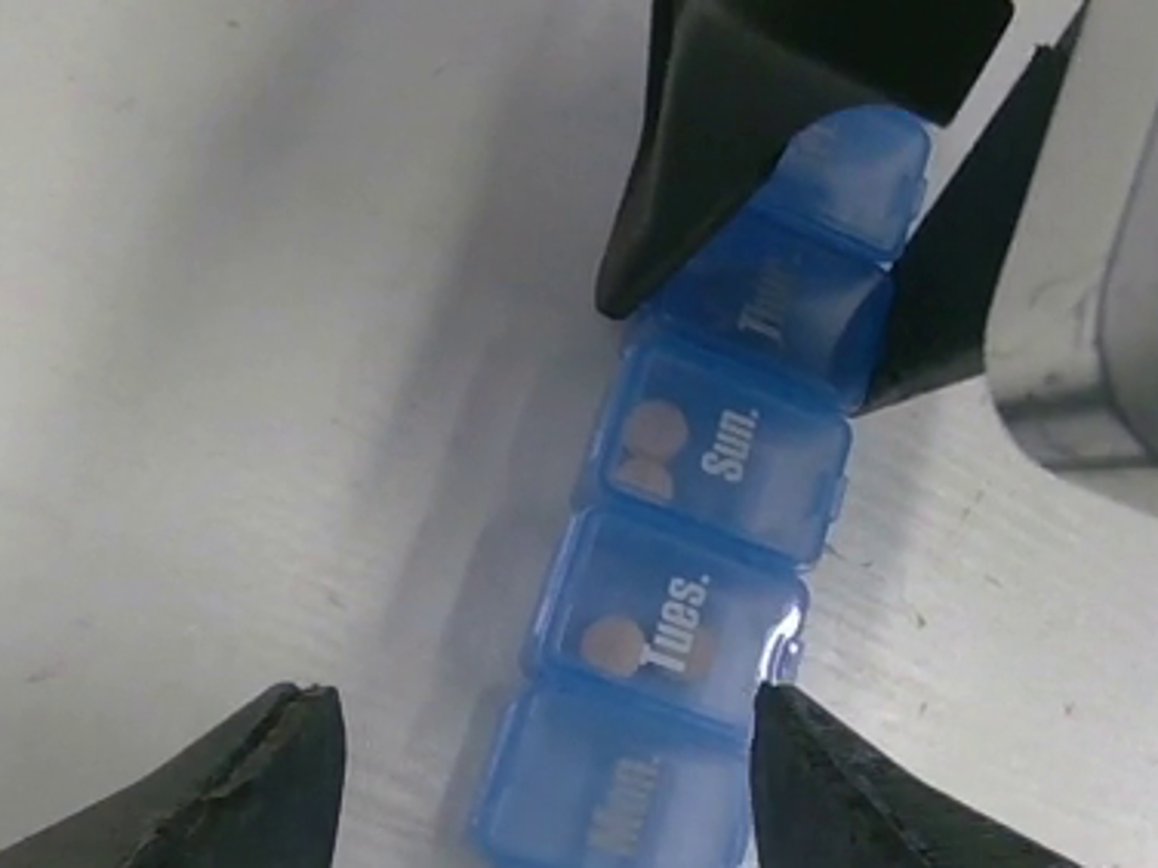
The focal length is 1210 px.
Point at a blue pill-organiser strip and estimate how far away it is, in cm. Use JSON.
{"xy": [672, 607], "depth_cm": 18.2}
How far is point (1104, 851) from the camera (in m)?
0.215
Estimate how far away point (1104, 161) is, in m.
0.063
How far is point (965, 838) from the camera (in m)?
0.094
